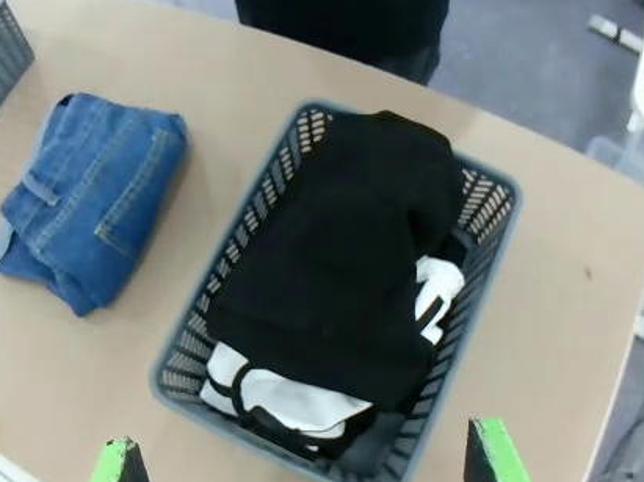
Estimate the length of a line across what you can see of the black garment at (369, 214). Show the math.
Real size ≈ 21.8 cm
Endpoints: (301, 381), (408, 120)
Size in pixels = √((408 − 301)² + (381 − 120)²) = 282 px
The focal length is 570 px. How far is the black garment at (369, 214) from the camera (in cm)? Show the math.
Depth = focal length × real size ÷ size in pixels = 570 × 21.8 ÷ 282 = 44.1 cm
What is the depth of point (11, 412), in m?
0.56
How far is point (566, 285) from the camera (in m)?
0.59
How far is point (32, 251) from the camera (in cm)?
55.1
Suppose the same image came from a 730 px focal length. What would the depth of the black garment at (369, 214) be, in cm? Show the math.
Depth = focal length × real size ÷ size in pixels = 730 × 21.8 ÷ 282 = 56.4 cm
